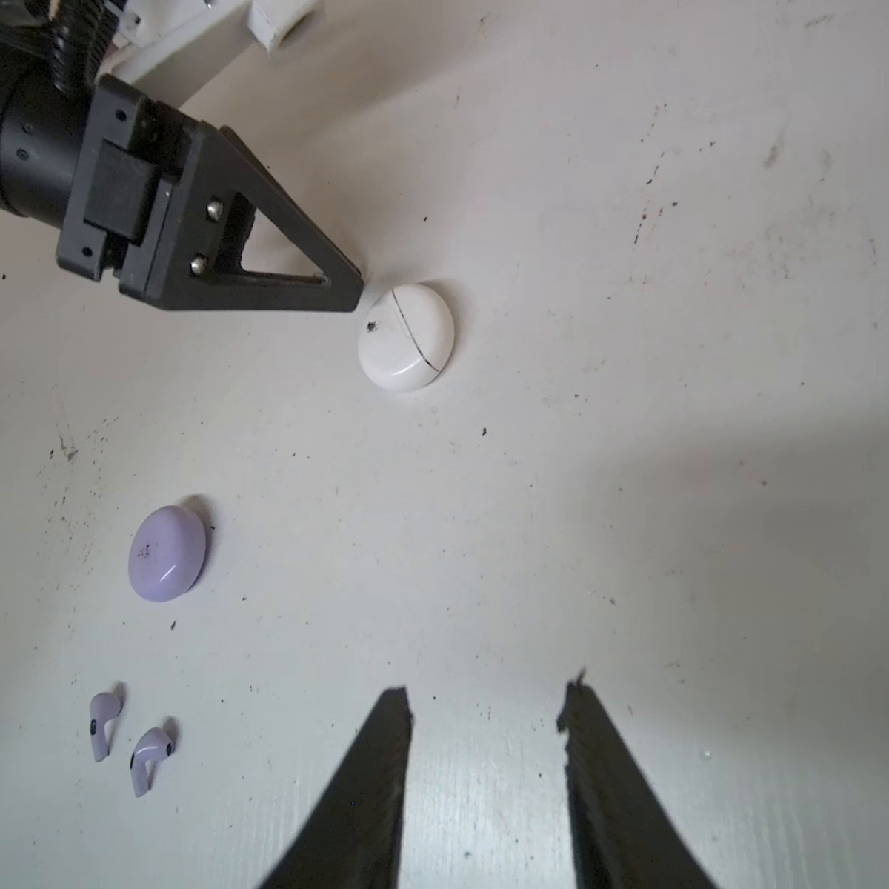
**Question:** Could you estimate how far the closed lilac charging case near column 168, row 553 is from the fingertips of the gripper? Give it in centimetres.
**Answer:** 24.0

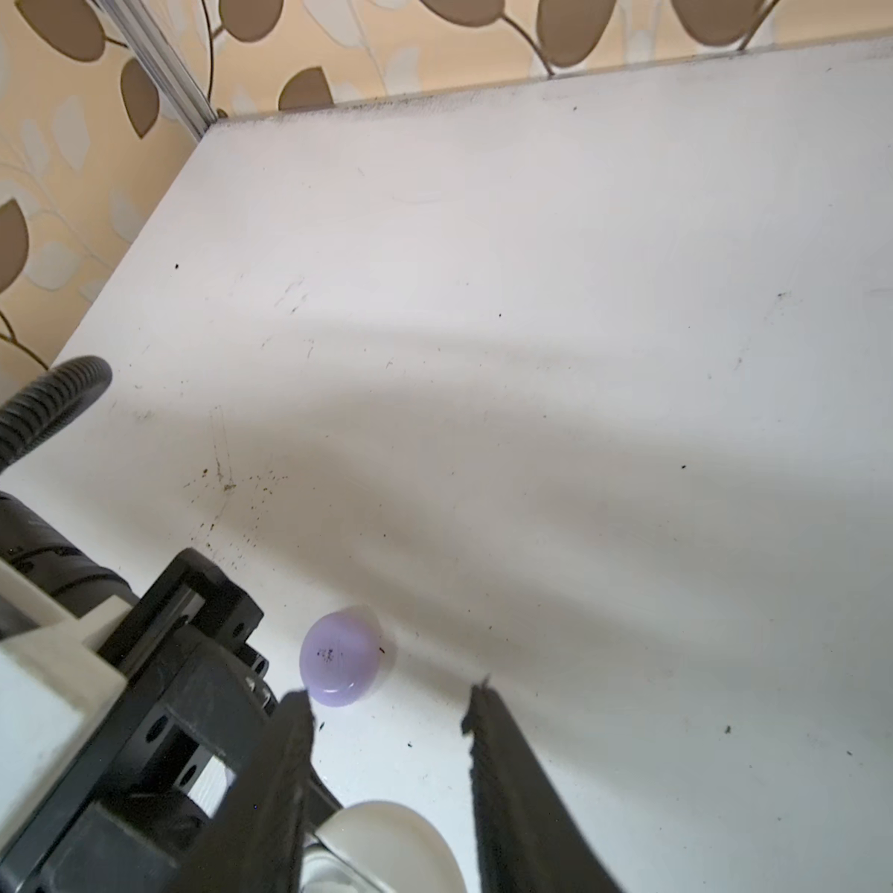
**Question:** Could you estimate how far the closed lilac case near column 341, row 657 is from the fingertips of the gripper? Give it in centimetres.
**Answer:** 20.9

